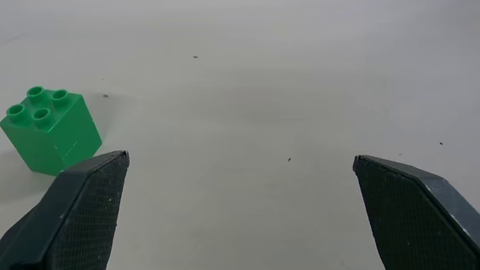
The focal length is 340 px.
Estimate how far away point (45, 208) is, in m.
0.065
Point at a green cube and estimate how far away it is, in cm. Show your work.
Pixel: (51, 129)
Edges: (14, 147), (87, 108)
Span in the image = √((87 − 14)² + (147 − 108)²) = 83 px
Physical span ≈ 4.7 cm
Distance from the camera = focal length × physical span / span in the image = 340 × 4.7 / 83 = 19.3 cm
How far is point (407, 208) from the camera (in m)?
0.075
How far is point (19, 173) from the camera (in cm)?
21.0
